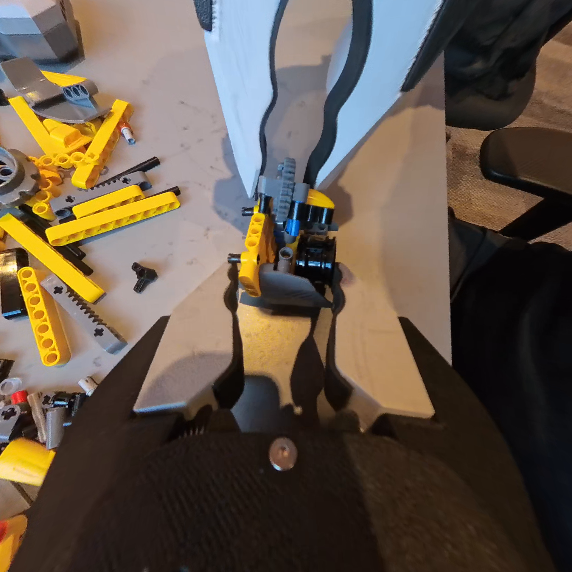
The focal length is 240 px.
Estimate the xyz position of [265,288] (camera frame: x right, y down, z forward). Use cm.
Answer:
(-1.1, 0.1, 12.8)

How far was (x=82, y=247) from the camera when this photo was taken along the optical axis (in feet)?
0.469

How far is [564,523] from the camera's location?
147 mm

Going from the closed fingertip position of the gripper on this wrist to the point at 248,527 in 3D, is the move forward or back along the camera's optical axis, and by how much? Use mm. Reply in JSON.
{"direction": "back", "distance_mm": 112}

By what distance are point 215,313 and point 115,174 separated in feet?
0.450

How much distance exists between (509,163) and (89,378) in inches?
16.97

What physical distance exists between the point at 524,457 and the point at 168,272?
0.271 m

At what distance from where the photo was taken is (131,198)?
0.491 feet

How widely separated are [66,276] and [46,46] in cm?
15.9

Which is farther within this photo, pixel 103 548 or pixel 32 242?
pixel 32 242

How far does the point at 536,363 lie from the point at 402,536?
221 millimetres

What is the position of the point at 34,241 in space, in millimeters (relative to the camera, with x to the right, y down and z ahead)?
(-139, -24, 132)

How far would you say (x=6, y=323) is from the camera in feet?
0.416

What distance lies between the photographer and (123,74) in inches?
7.06

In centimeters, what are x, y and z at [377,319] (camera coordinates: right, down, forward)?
(3.4, 1.3, 9.0)

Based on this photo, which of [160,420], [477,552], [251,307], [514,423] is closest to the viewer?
[477,552]

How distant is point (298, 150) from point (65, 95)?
160 mm

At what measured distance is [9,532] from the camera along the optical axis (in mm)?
89

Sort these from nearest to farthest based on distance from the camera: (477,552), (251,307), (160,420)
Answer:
(477,552) → (160,420) → (251,307)

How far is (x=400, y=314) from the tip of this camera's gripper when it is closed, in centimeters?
8.5

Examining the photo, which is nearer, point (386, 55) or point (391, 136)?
point (386, 55)

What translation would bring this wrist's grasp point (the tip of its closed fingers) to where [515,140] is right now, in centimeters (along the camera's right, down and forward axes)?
(27.1, -15.6, 13.0)

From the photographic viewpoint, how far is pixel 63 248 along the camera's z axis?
13.7 centimetres

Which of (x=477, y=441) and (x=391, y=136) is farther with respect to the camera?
(x=391, y=136)

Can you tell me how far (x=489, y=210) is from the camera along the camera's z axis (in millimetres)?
1097

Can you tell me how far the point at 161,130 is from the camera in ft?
0.565

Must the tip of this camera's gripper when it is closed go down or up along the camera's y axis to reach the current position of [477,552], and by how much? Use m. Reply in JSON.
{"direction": "down", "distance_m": 0.057}
